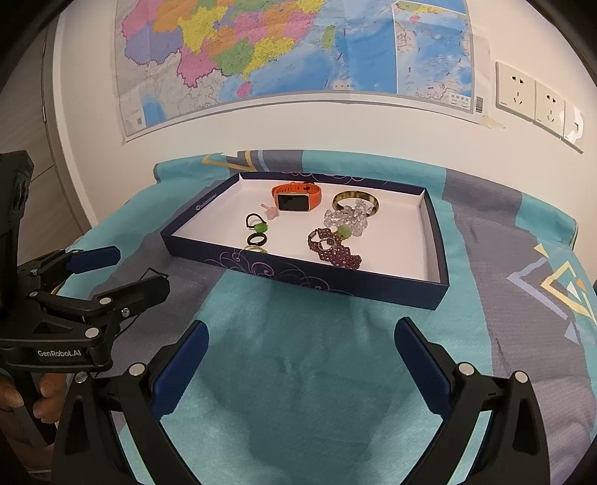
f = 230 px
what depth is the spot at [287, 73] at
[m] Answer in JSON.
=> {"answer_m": 0.303}
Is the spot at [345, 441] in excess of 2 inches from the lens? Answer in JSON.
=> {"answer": true}
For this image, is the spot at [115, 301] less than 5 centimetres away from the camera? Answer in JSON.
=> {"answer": false}
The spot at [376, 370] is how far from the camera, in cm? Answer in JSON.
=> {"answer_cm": 13.5}
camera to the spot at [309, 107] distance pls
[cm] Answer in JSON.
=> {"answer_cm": 33.6}
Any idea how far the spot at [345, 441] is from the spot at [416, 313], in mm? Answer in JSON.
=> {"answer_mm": 113}
